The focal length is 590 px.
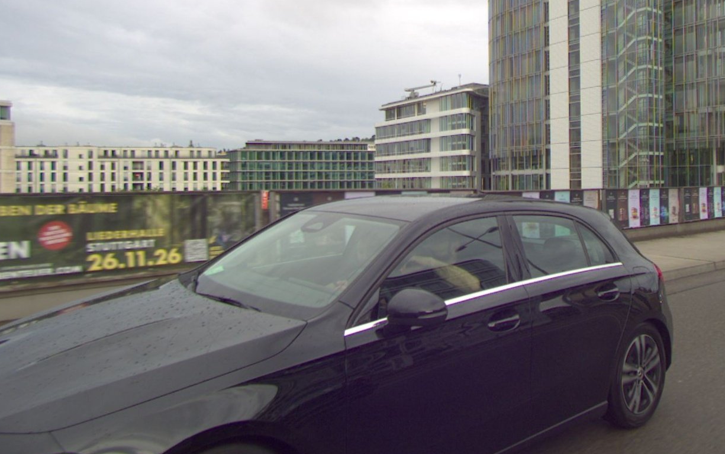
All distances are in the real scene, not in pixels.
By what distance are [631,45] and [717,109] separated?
13.4 m

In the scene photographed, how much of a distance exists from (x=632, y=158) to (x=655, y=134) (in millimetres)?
4333

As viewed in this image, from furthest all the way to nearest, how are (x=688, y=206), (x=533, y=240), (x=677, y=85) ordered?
(x=677, y=85), (x=688, y=206), (x=533, y=240)

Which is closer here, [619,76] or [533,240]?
[533,240]

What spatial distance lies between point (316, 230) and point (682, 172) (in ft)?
278

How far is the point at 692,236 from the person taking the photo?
45.5ft

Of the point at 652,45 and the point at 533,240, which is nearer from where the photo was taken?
the point at 533,240

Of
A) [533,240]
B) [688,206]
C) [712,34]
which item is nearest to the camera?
[533,240]

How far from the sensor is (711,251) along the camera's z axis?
11.0 metres

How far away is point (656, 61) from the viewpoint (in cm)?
7210

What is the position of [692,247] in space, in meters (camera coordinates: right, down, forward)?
(6.84, 0.40, 11.76)

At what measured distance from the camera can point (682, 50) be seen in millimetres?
74022

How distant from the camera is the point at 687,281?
28.3ft

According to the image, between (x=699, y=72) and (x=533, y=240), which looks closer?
(x=533, y=240)

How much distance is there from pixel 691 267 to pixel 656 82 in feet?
240

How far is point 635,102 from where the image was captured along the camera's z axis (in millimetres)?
75059

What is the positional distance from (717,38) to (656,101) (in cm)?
1073

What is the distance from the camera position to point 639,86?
73070 millimetres

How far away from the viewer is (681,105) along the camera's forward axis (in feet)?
246

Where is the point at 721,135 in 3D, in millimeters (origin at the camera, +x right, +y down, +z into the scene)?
(45724, -11202, 70876)

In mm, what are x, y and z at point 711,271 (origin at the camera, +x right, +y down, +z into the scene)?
(5837, 716, 9489)

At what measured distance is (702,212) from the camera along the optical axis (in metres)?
15.2

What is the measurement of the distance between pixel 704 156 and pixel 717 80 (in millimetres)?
9517
